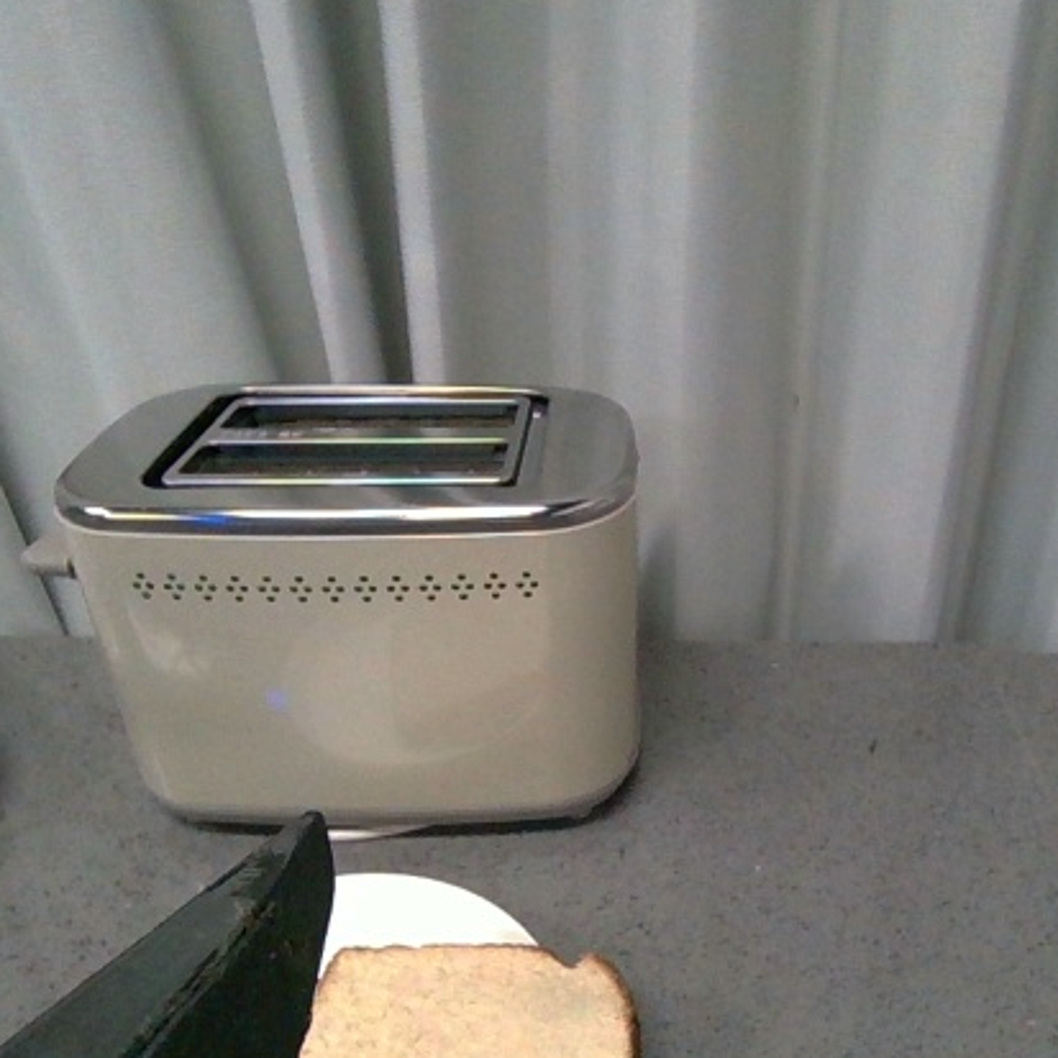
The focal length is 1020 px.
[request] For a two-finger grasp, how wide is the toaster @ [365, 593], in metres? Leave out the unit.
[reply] 0.238
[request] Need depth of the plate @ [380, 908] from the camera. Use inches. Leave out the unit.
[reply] 17.7
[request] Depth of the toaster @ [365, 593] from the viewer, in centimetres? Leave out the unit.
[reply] 42.6
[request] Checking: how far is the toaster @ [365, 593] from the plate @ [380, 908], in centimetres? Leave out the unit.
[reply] 14.1
